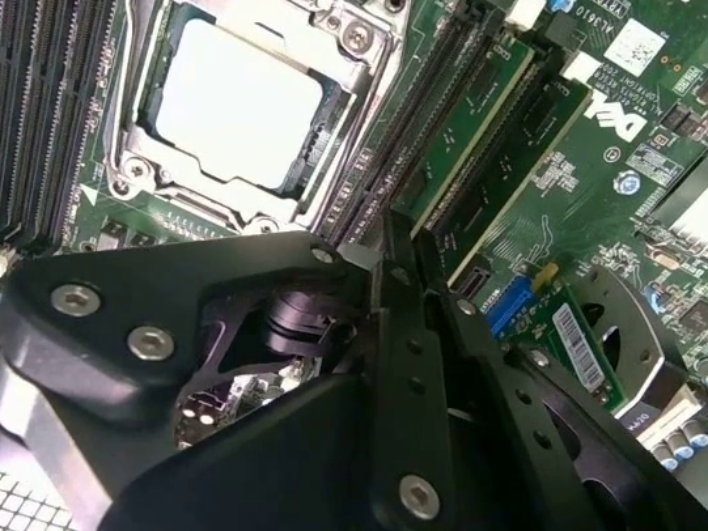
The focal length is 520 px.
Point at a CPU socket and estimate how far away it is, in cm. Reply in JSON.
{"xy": [262, 76], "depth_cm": 15.1}
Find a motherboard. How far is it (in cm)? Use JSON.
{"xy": [564, 115], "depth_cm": 13.0}
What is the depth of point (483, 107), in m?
0.145
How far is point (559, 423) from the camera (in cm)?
10.7
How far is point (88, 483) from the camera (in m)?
0.062
